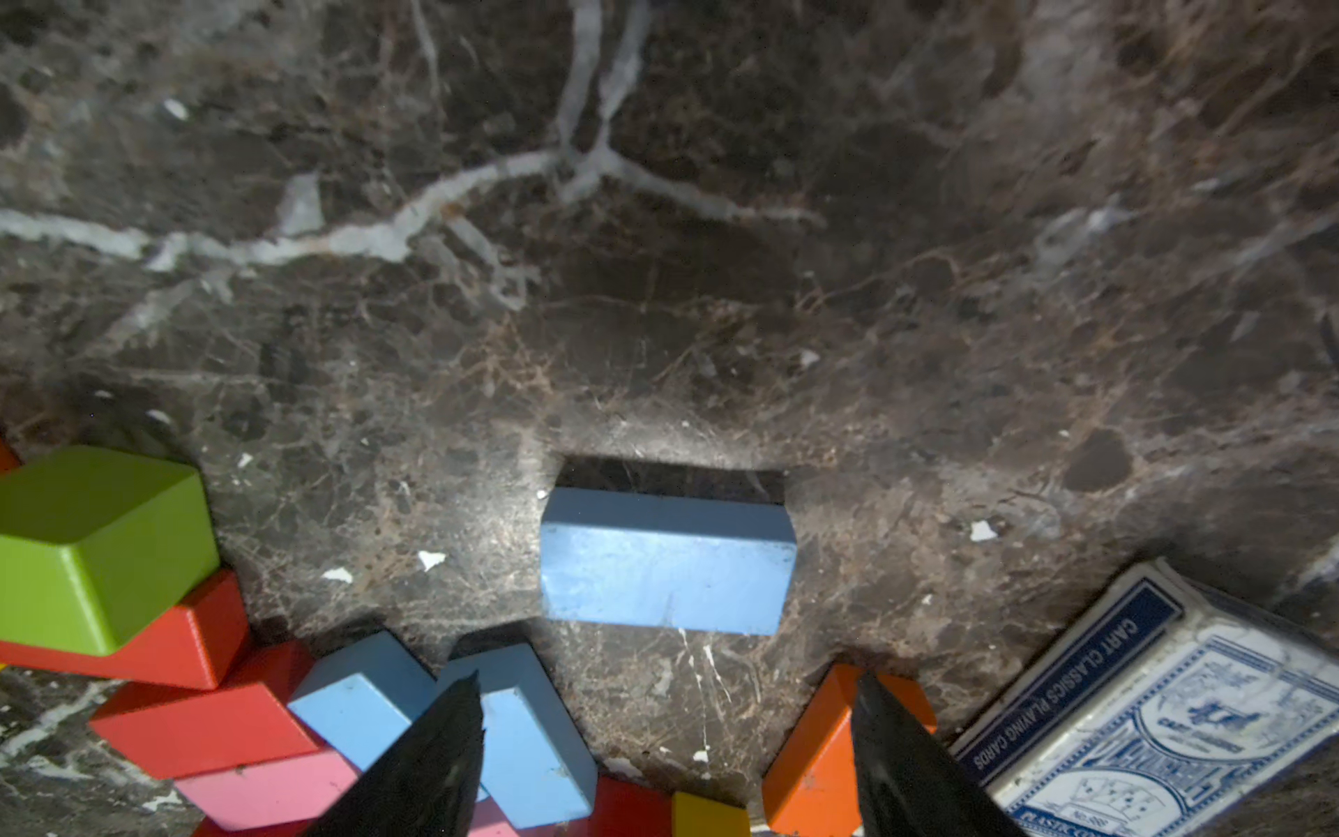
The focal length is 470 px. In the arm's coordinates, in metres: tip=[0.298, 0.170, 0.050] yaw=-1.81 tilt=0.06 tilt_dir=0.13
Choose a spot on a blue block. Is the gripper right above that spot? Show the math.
Blue block: pixel (662, 562)
Going straight down, the gripper lands at: (668, 607)
Error right in the picture ≈ -0.001 m
Error up in the picture ≈ 0.013 m
Picture right, in the arm's axes = (cos(yaw), sin(yaw)) = (cos(-1.81), sin(-1.81)) = (-0.237, -0.972)
Picture up, in the arm's axes = (-sin(yaw), cos(yaw)) = (0.972, -0.237)
Move = error right × picture right + error up × picture up = -0.001 × (-0.237, -0.972) + 0.013 × (0.972, -0.237) = (0.013, -0.002) m
New position = tip + move = (0.298, 0.170) + (0.013, -0.002) = (0.311, 0.168) m
Distance to move = √(0.013² + (-0.002)²) = 0.013 m
Lined up (within 0.02 m)? 0.013 < 0.02, so yes
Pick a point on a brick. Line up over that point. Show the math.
Brick: pixel (178, 730)
Going straight down, the gripper lands at: (668, 607)
Error right in the picture ≈ -0.144 m
Error up in the picture ≈ -0.046 m
Picture right, in the arm's axes = (cos(yaw), sin(yaw)) = (cos(-1.81), sin(-1.81)) = (-0.237, -0.972)
Picture up, in the arm's axes = (-sin(yaw), cos(yaw)) = (0.972, -0.237)
Move = error right × picture right + error up × picture up = -0.144 × (-0.237, -0.972) + (-0.046) × (0.972, -0.237) = (-0.011, 0.151) m
New position = tip + move = (0.298, 0.170) + (-0.011, 0.151) = (0.287, 0.321) m
Distance to move = √((-0.011)² + 0.151²) = 0.151 m
Already lined up (within 0.02 m)? 0.151 ≥ 0.02, so no
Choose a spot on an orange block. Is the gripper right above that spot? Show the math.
Orange block: pixel (811, 803)
Going straight down, the gripper lands at: (668, 607)
Error right in the picture ≈ 0.047 m
Error up in the picture ≈ -0.077 m
Picture right, in the arm's axes = (cos(yaw), sin(yaw)) = (cos(-1.81), sin(-1.81)) = (-0.237, -0.972)
Picture up, in the arm's axes = (-sin(yaw), cos(yaw)) = (0.972, -0.237)
Move = error right × picture right + error up × picture up = 0.047 × (-0.237, -0.972) + (-0.077) × (0.972, -0.237) = (-0.086, -0.027) m
New position = tip + move = (0.298, 0.170) + (-0.086, -0.027) = (0.212, 0.143) m
Distance to move = √((-0.086)² + (-0.027)²) = 0.090 m
Lined up (within 0.02 m)? 0.090 ≥ 0.02, so no
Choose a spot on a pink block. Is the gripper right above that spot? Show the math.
Pink block: pixel (290, 789)
Going straight down, the gripper lands at: (668, 607)
Error right in the picture ≈ -0.120 m
Error up in the picture ≈ -0.074 m
Picture right, in the arm's axes = (cos(yaw), sin(yaw)) = (cos(-1.81), sin(-1.81)) = (-0.237, -0.972)
Picture up, in the arm's axes = (-sin(yaw), cos(yaw)) = (0.972, -0.237)
Move = error right × picture right + error up × picture up = -0.120 × (-0.237, -0.972) + (-0.074) × (0.972, -0.237) = (-0.043, 0.134) m
New position = tip + move = (0.298, 0.170) + (-0.043, 0.134) = (0.255, 0.304) m
Distance to move = √((-0.043)² + 0.134²) = 0.141 m
Lined up (within 0.02 m)? 0.141 ≥ 0.02, so no
